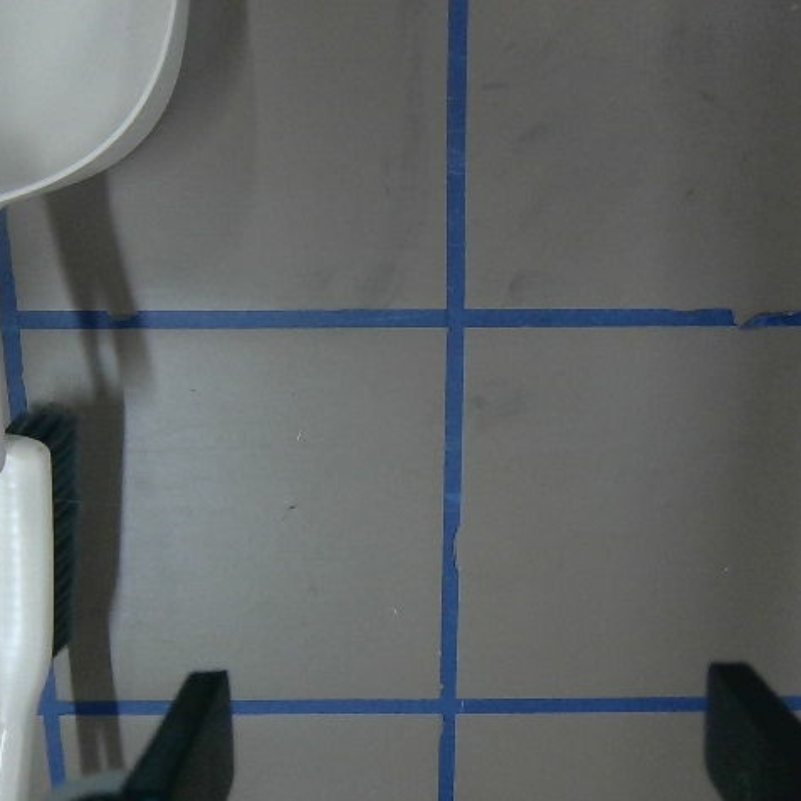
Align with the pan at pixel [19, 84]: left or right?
Left, as far as I can tell.
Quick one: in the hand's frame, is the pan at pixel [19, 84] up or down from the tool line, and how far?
Move 195 millimeters up.
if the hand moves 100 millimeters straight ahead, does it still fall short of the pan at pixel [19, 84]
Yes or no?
yes
